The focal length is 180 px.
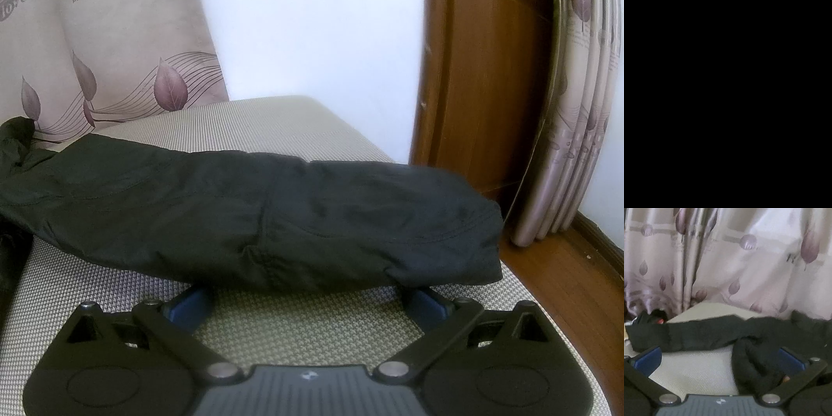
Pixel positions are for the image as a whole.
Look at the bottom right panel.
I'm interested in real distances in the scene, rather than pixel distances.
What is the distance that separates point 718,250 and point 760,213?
0.255m

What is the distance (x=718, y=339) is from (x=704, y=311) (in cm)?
26.9

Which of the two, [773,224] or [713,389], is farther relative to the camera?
[773,224]

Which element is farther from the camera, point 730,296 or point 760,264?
point 730,296

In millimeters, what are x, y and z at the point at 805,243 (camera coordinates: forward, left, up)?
(620, -316, 270)

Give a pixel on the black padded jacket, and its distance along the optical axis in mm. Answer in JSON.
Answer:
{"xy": [804, 337], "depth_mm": 641}

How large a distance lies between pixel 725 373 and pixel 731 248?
21.60 inches

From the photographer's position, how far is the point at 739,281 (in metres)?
0.828

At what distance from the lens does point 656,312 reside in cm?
101.9

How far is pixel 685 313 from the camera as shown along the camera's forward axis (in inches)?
27.06

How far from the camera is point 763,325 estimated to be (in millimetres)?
637

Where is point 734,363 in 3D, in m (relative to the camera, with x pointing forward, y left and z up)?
(0.391, -0.016, -0.117)

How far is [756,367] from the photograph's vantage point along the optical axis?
40.3 centimetres

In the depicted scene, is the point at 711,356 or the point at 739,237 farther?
the point at 739,237

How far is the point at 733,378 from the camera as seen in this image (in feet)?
1.206

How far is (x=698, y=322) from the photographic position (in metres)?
0.584

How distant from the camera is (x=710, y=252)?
72.3 cm

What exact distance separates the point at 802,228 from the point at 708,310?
544mm
